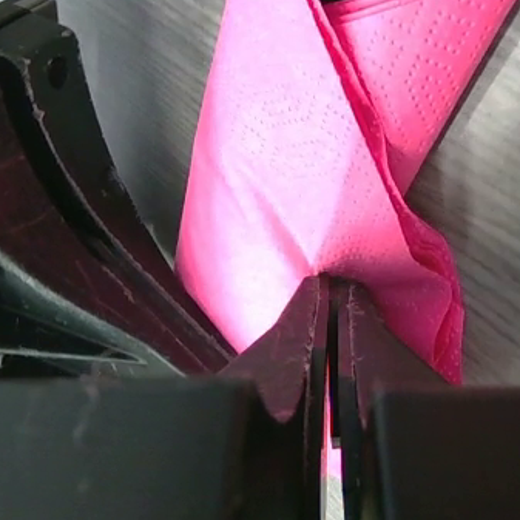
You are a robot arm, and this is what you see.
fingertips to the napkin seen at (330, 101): 5.3 centimeters
